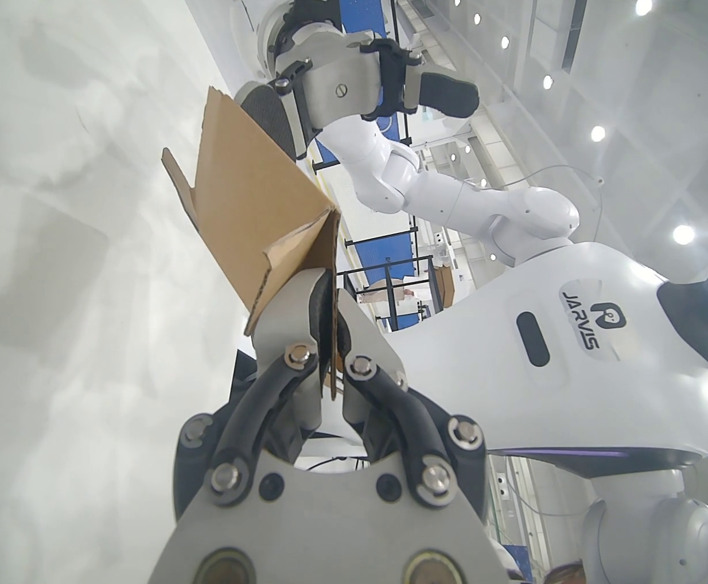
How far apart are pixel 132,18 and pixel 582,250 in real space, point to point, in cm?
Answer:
63.8 centimeters.
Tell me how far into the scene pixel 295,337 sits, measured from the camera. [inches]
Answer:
3.6 inches.
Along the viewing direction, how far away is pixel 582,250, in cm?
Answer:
38.4 centimeters.
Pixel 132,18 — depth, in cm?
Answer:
27.1 centimeters.
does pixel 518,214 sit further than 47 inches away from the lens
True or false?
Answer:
False.
